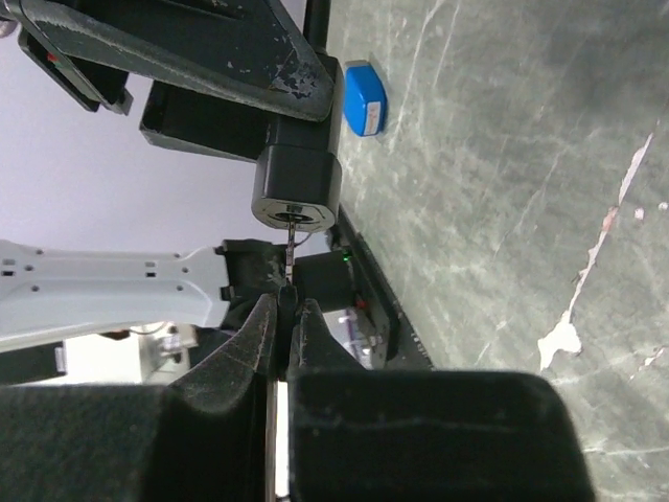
The camera is separated from the point at <579, 186> by 175 mm.
The point at <440, 276> has a depth from the camera of 305 mm.
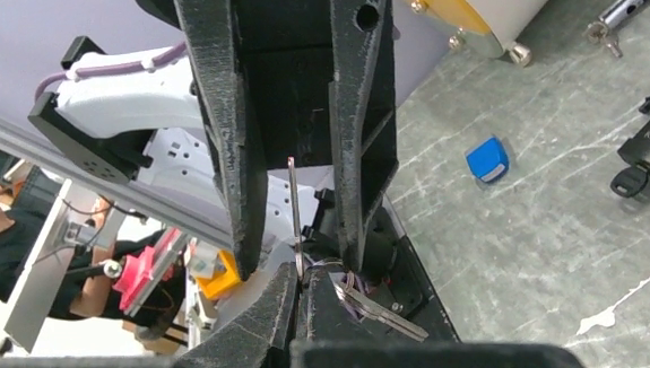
The camera is separated from the point at <207, 312> by 999 mm.
The point at <488, 149> has a depth from the camera of 588 mm.
